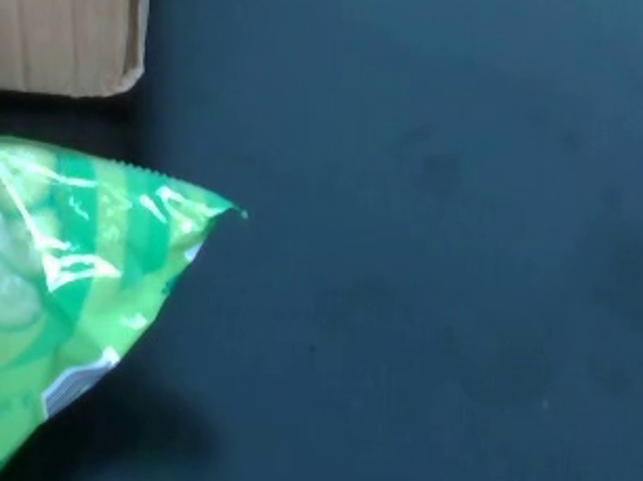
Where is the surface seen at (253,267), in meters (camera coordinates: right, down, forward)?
(-0.024, 0.010, 0.453)

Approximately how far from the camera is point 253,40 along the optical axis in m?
0.552

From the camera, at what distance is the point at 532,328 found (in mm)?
451

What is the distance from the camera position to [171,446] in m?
0.393

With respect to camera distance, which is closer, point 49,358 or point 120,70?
point 49,358

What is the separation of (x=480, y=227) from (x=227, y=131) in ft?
0.350

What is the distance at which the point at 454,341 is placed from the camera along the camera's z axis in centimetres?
44.1

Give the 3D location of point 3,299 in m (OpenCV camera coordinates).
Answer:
(-0.091, 0.017, 0.362)

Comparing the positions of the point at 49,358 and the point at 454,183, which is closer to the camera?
the point at 49,358

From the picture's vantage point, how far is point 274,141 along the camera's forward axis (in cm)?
50.5

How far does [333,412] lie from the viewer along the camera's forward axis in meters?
0.412

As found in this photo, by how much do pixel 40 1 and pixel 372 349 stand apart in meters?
0.179

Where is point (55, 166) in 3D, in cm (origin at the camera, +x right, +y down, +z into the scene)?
(-8.0, -2.2, 38.2)

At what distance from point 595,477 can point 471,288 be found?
0.084 m

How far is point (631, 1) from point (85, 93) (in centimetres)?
27.2

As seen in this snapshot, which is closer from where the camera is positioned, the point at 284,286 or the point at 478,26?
the point at 284,286

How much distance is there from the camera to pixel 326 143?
50.9cm

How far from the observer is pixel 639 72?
574mm

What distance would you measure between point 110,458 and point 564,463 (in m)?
0.143

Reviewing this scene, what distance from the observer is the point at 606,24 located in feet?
1.964

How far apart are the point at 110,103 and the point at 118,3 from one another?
4.9 cm
